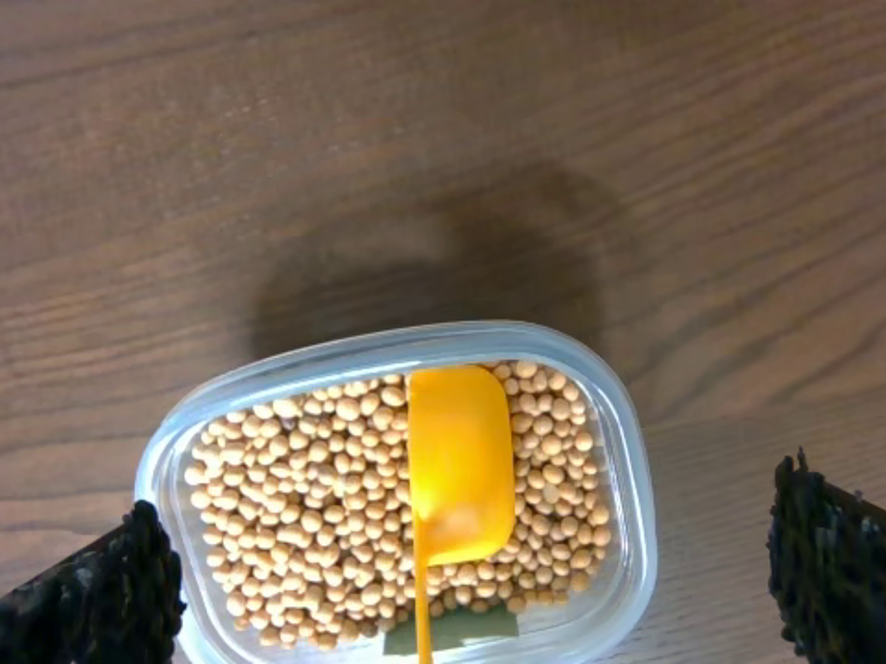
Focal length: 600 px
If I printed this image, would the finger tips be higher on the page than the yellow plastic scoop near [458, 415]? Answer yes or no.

no

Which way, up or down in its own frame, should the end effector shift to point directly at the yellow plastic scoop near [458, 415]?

down

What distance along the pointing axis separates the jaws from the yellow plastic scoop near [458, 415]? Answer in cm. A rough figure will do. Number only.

9

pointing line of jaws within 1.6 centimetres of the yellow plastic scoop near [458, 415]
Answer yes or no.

no

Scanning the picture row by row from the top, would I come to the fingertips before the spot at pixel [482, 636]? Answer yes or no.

yes

